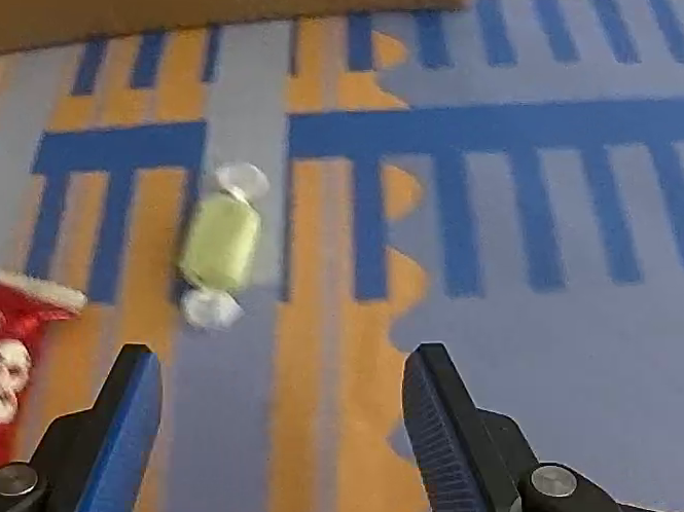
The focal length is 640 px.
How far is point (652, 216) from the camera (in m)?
0.159
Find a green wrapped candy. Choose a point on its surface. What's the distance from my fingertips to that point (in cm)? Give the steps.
Where the fingertips would meet: at (287, 363), depth ≈ 12.9 cm
Green wrapped candy: at (219, 245), depth ≈ 16.6 cm
Forward = object depth - fingertip depth = 16.6 - 12.9 = 3.7 cm
Right of the fingertips ≈ -1.7 cm
Down from the fingertips ≈ -2.2 cm
Straight-line distance = sqrt(forward^2 + right^2 + down^2) = sqrt(3.7^2 + (-1.7)^2 + (-2.2)^2) = 4.6 cm
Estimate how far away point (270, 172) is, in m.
0.188
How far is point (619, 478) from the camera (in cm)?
12.5
